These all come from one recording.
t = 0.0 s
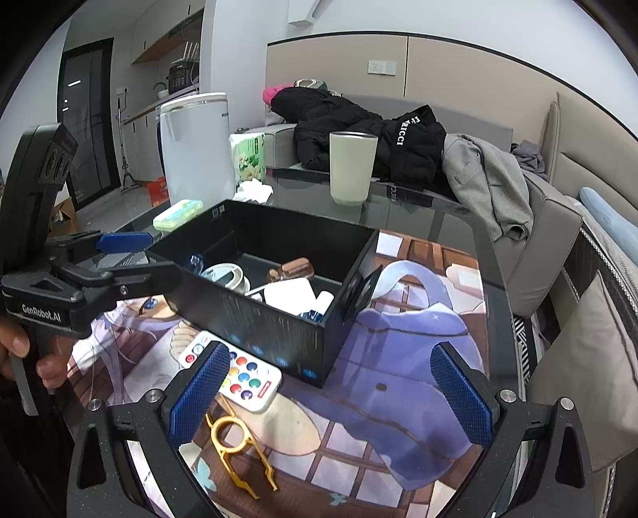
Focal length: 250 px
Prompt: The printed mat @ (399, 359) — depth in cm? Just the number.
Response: 19

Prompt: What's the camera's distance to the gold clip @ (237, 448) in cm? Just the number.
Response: 12

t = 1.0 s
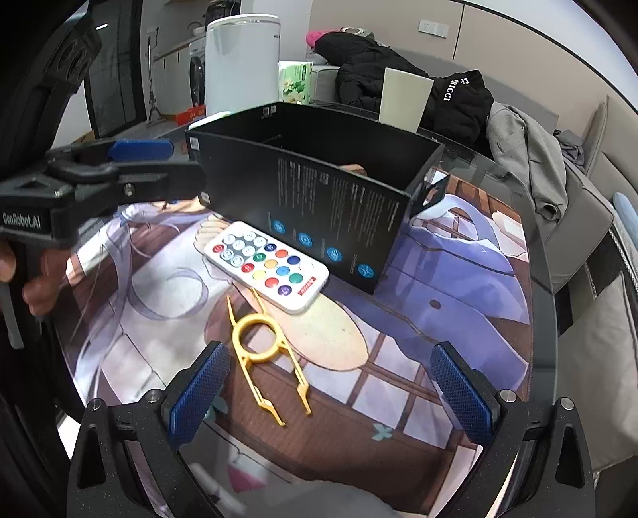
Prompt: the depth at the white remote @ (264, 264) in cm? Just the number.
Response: 15

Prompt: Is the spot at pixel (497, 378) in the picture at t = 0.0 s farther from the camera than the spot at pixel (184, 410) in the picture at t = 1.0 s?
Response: Yes

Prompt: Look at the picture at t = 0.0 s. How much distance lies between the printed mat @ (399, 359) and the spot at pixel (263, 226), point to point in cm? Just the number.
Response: 19

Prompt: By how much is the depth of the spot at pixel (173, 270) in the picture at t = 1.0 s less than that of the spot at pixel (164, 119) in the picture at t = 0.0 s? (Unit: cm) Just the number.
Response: 13

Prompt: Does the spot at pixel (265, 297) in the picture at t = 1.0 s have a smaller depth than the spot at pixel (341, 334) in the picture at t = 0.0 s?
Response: Yes

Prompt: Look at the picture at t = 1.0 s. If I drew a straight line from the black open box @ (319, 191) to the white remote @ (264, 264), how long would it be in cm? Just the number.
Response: 6

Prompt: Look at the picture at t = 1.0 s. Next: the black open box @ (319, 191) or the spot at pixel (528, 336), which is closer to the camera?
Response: black open box @ (319, 191)

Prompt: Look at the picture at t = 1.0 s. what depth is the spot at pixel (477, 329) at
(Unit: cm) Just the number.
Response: 14

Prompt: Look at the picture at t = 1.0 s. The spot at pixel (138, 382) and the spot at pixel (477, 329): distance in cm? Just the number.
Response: 22

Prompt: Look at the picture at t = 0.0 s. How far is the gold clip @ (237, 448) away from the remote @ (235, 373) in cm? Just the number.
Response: 6

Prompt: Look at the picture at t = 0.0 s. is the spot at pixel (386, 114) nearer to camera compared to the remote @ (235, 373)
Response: No

